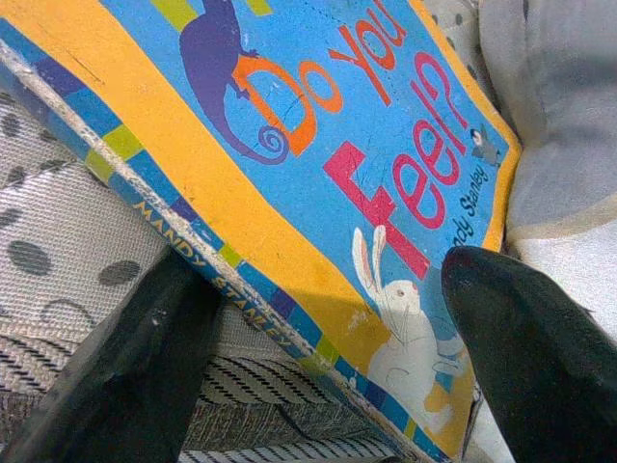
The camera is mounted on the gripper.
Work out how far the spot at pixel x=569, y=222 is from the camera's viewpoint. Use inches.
5.8 inches.
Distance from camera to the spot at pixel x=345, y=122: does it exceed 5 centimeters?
Yes
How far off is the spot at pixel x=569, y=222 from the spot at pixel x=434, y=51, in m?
Straight line: 0.094 meters.
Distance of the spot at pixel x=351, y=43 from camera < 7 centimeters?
No
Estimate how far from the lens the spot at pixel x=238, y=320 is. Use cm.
Looks like 9.4 centimeters.
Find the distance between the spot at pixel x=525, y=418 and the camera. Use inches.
I'd say 2.8 inches.
